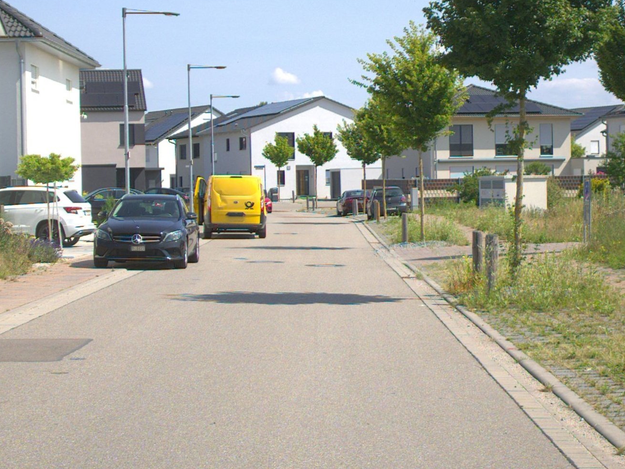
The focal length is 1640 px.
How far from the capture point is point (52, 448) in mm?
9821

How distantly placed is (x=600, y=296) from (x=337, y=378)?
8.38 meters

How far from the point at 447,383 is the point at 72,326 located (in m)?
6.44

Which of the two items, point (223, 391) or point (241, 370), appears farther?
point (241, 370)

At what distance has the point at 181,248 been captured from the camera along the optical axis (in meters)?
31.7

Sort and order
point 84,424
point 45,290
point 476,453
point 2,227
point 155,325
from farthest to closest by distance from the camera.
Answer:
point 2,227
point 45,290
point 155,325
point 84,424
point 476,453

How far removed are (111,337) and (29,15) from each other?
32888mm

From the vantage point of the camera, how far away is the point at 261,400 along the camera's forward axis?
11.9 metres

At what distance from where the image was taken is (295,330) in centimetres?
1785

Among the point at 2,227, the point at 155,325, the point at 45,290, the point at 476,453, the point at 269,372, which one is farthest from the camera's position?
the point at 2,227

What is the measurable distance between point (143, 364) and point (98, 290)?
10362 millimetres

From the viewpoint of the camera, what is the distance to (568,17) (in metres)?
21.6

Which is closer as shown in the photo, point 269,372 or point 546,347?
point 269,372

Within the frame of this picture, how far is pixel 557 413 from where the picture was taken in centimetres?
1133

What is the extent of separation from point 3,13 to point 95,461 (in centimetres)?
3338

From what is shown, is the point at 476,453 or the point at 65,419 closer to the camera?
the point at 476,453

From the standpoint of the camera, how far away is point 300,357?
15073 millimetres

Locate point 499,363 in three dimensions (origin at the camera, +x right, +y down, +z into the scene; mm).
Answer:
(1666, 1137, 14645)

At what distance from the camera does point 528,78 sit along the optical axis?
22.0m

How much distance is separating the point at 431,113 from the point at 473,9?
69.4ft

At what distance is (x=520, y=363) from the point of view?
14.6m

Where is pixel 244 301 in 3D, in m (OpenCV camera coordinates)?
(-0.92, 0.91, 22.34)

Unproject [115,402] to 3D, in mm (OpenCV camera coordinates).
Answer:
(-1409, 1191, 11744)
